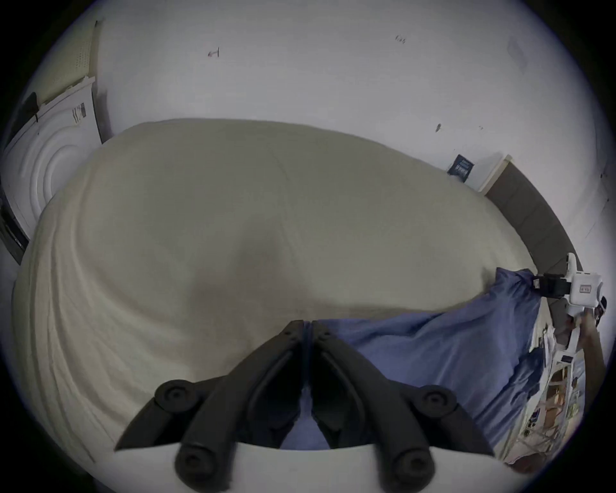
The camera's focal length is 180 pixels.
- the spot at pixel (414, 145) to the spot at pixel (157, 245) depth separation: 0.489 metres.
- the spot at pixel (386, 294) distance from viewpoint: 0.214 metres.
- the spot at pixel (193, 146) or the spot at pixel (260, 279) farther away: The spot at pixel (193, 146).
- depth of the spot at pixel (395, 270): 0.241 metres.
- est. distance the spot at pixel (157, 245) to the spot at pixel (260, 279): 0.146 metres.
- distance from camera to the spot at pixel (245, 199): 0.262 metres.
